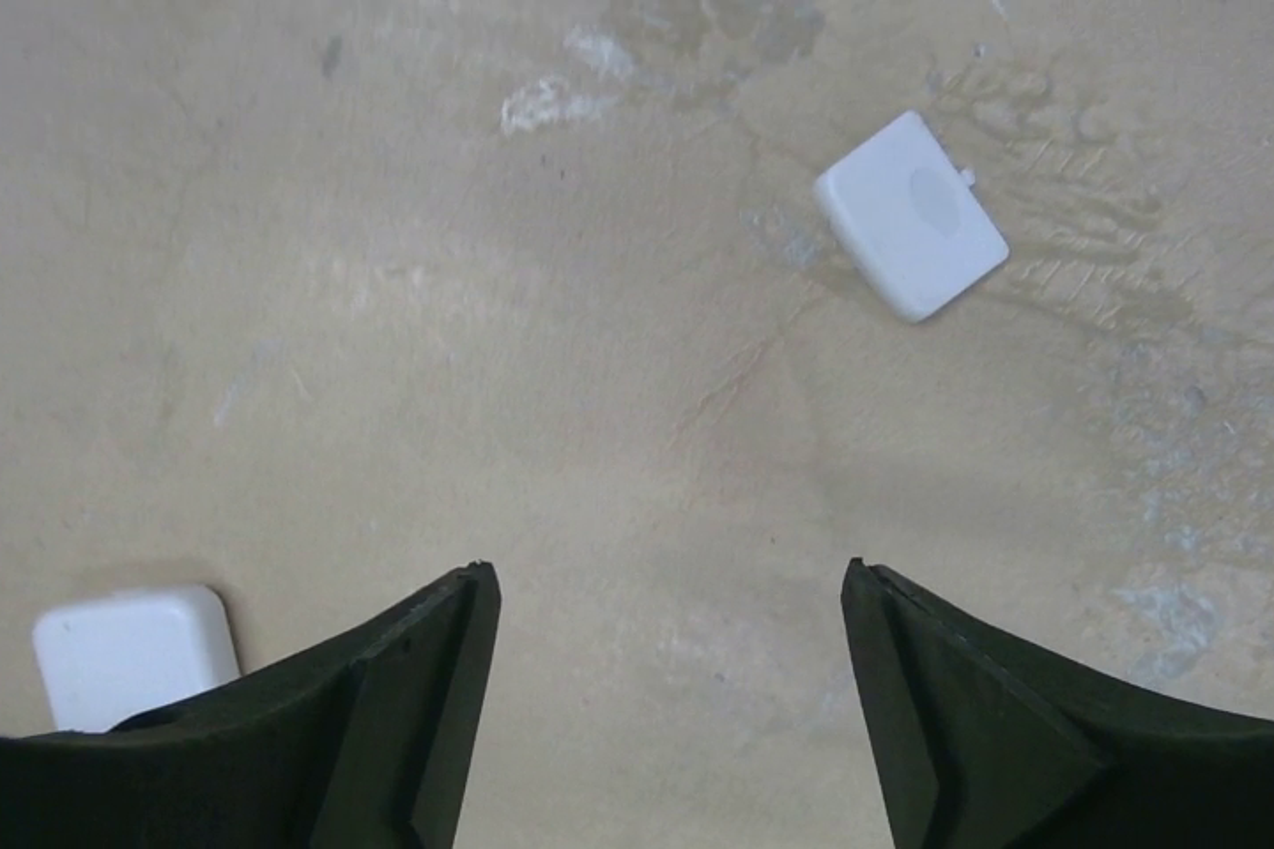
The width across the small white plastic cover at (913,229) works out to 3.7 centimeters.
